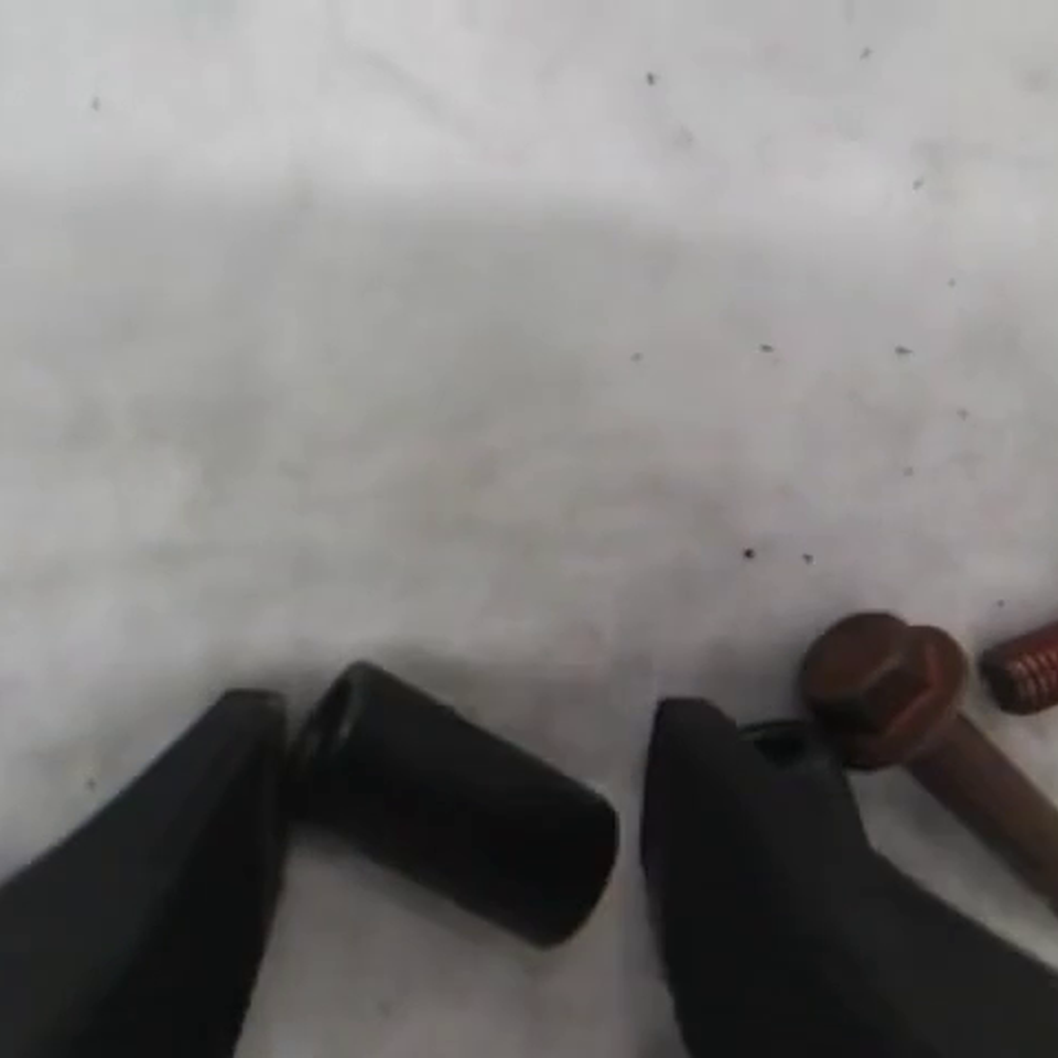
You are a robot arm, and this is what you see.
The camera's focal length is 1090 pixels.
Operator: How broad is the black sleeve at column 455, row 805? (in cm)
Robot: 1.7 centimeters
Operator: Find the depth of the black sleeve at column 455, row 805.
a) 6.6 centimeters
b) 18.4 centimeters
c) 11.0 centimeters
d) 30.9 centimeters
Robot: c) 11.0 centimeters
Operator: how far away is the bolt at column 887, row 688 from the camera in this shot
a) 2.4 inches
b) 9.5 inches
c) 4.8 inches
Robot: c) 4.8 inches
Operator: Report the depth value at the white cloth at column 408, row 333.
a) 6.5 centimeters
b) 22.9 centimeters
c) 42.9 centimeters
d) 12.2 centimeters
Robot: d) 12.2 centimeters
